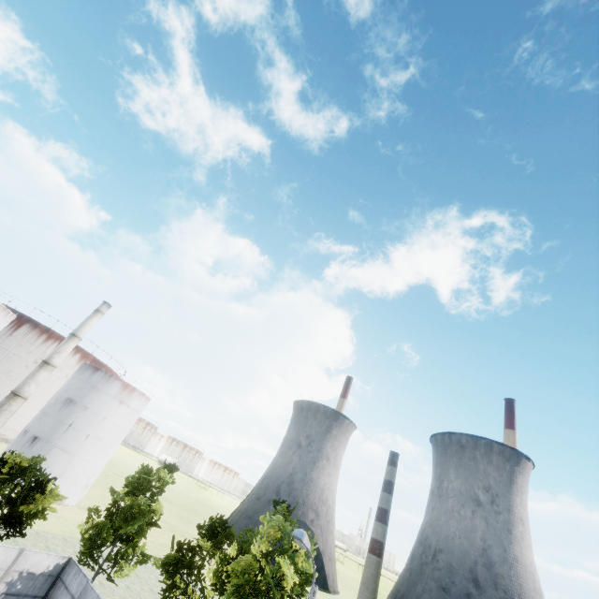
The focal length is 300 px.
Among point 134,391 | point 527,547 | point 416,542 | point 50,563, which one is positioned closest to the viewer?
point 50,563

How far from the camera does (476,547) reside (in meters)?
63.2

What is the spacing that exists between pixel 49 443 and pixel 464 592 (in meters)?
78.5

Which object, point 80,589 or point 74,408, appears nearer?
point 80,589

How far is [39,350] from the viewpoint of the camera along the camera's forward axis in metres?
69.5

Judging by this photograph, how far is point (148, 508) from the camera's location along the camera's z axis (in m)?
21.7

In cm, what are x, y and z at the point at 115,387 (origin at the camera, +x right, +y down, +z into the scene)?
(-2965, 1411, 4828)

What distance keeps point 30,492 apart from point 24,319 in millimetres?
69524

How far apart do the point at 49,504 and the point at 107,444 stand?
1249 inches

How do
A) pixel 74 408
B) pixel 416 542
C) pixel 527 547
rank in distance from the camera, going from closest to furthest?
pixel 74 408, pixel 527 547, pixel 416 542

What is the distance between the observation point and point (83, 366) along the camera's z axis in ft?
163

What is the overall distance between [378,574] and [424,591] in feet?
66.5

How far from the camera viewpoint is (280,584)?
14.7 metres

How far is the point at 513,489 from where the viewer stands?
70.4 meters

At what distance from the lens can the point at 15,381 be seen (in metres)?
65.8

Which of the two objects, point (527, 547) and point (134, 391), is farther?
point (527, 547)

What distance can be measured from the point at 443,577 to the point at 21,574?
76.1 metres

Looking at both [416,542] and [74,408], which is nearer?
[74,408]

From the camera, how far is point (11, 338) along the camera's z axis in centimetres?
6750

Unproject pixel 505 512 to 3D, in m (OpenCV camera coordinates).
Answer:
(46.38, 47.85, 67.31)

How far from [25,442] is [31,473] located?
3072cm

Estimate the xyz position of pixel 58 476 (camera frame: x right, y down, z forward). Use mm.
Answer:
(-33520, 24668, 41656)

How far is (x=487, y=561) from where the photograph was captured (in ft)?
201
